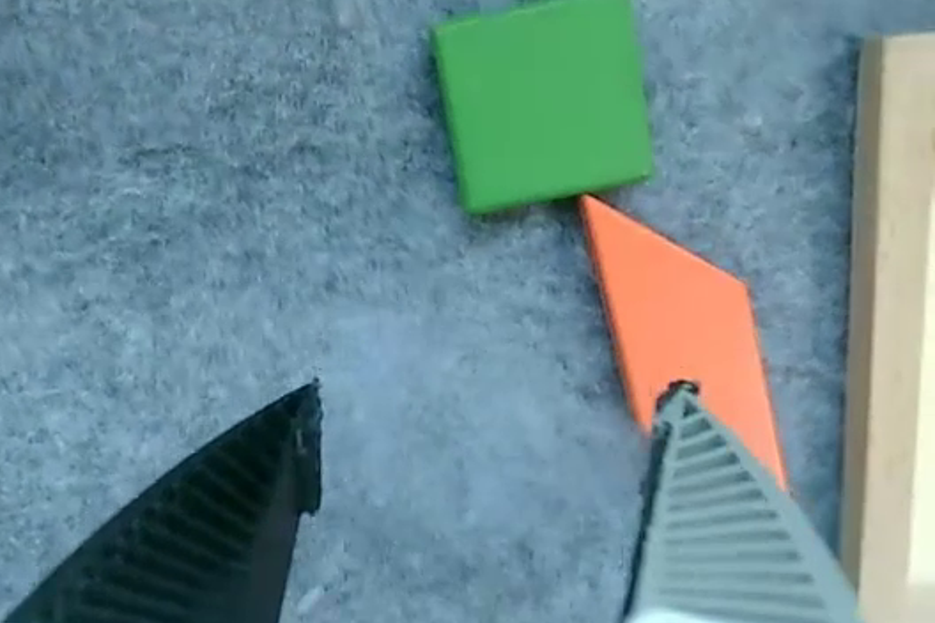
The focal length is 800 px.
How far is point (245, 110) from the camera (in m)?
0.154
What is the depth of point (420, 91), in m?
0.150
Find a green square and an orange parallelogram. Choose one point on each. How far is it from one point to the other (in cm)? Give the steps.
Green square: at (542, 80), depth ~ 13.9 cm
Orange parallelogram: at (680, 317), depth ~ 14.6 cm
Gap in the image plane ~ 4.9 cm
Depth gap = 14.6 - 13.9 = 0.7 cm
Total distance = sqrt(gap in the image plane**2 + depth gap**2) = sqrt(4.9**2 + 0.7**2) = 4.9 cm
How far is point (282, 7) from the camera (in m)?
0.149
